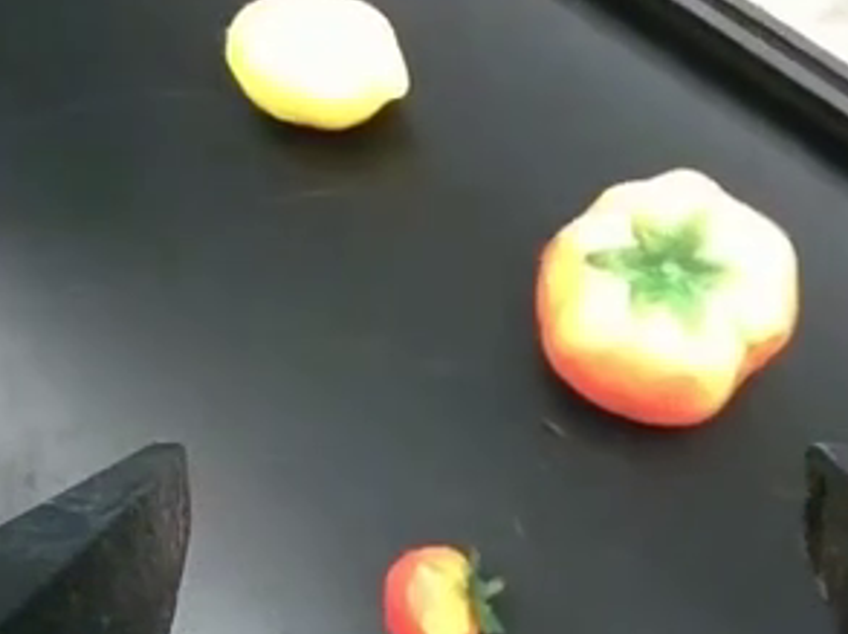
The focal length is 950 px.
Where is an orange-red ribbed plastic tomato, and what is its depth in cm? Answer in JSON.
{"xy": [670, 296], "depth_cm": 28.0}
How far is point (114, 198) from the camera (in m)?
0.377
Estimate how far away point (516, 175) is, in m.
0.367
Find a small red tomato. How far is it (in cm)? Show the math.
Pixel: (435, 603)
Opposite edges: (383, 603), (490, 603)
Size in the image = 490 - 383 = 107 px
Real size ≈ 3.3 cm
Distance = focal length × real size / size in the image = 950 × 3.3 / 107 = 29.3 cm
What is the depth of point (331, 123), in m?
0.358
